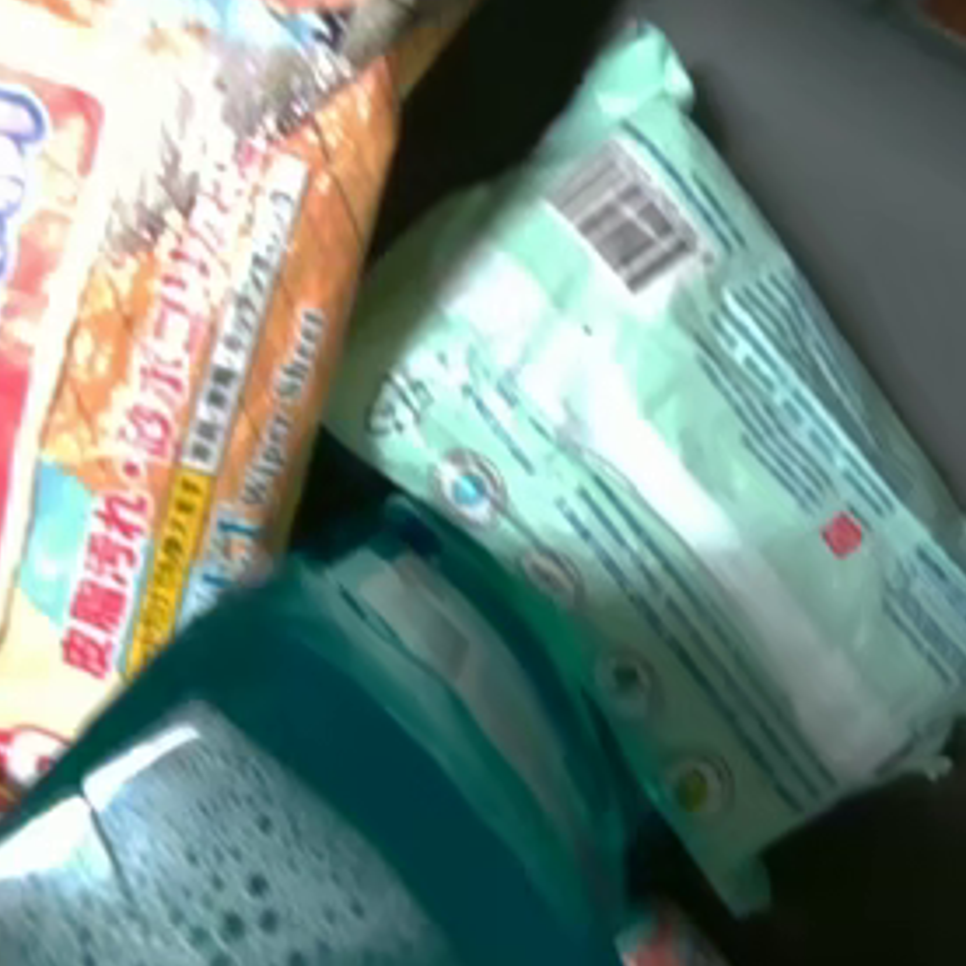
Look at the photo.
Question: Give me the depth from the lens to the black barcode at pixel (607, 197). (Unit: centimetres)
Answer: Estimated at 17 cm.

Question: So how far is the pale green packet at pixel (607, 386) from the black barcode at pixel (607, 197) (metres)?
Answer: They're about 0.03 m apart.

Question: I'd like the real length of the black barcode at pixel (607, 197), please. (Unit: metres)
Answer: around 0.02 m

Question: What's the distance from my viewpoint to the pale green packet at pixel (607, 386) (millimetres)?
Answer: Its depth is about 173 mm.

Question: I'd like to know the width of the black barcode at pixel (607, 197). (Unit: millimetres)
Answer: Just about 14 mm.

